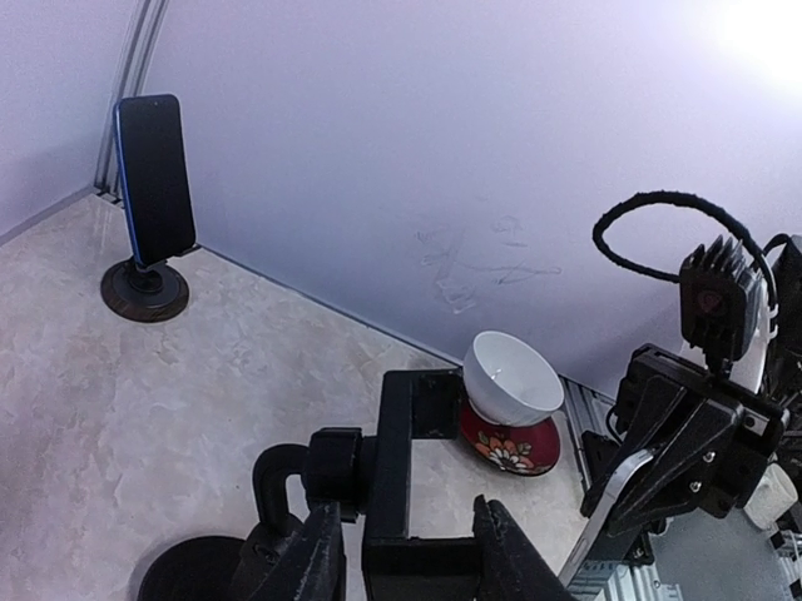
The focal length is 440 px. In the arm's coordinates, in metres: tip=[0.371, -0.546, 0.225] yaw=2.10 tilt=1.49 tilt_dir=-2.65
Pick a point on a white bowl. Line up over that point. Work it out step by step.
White bowl: pixel (510, 363)
Spot straight below the gripper: (407, 520)
Gap right in the image ≈ 0.211 m
Gap up in the image ≈ 0.337 m
Image right, in the arm's axes = (cos(yaw), sin(yaw)) = (cos(2.10), sin(2.10)) = (-0.505, 0.863)
Image up, in the arm's axes = (-sin(yaw), cos(yaw)) = (-0.863, -0.505)
Move = gap right * image right + gap up * image up = 0.211 * (-0.505, 0.863) + 0.337 * (-0.863, -0.505) = (-0.397, 0.012) m
New position = tip + move = (0.371, -0.546) + (-0.397, 0.012) = (-0.026, -0.534) m
Length of the move = sqrt((-0.397)^2 + 0.012^2) = 0.397 m
Lined up before the move (within 0.02 m)? 0.397 >= 0.02, so no
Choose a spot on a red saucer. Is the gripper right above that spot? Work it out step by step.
Red saucer: pixel (524, 451)
Spot straight below the gripper: (407, 520)
Gap right in the image ≈ 0.244 m
Gap up in the image ≈ 0.252 m
Image right, in the arm's axes = (cos(yaw), sin(yaw)) = (cos(2.10), sin(2.10)) = (-0.505, 0.863)
Image up, in the arm's axes = (-sin(yaw), cos(yaw)) = (-0.863, -0.505)
Move = gap right * image right + gap up * image up = 0.244 * (-0.505, 0.863) + 0.252 * (-0.863, -0.505) = (-0.341, 0.083) m
New position = tip + move = (0.371, -0.546) + (-0.341, 0.083) = (0.030, -0.463) m
Length of the move = sqrt((-0.341)^2 + 0.083^2) = 0.351 m
Lined up (within 0.02 m)? 0.351 >= 0.02, so no
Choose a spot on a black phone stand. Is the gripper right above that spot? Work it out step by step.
Black phone stand: pixel (148, 294)
Spot straight below the gripper: (407, 520)
Gap right in the image ≈ -0.182 m
Gap up in the image ≈ 0.278 m
Image right, in the arm's axes = (cos(yaw), sin(yaw)) = (cos(2.10), sin(2.10)) = (-0.505, 0.863)
Image up, in the arm's axes = (-sin(yaw), cos(yaw)) = (-0.863, -0.505)
Move = gap right * image right + gap up * image up = -0.182 * (-0.505, 0.863) + 0.278 * (-0.863, -0.505) = (-0.148, -0.297) m
New position = tip + move = (0.371, -0.546) + (-0.148, -0.297) = (0.223, -0.843) m
Length of the move = sqrt((-0.148)^2 + (-0.297)^2) = 0.332 m
Lined up (within 0.02 m)? 0.332 >= 0.02, so no
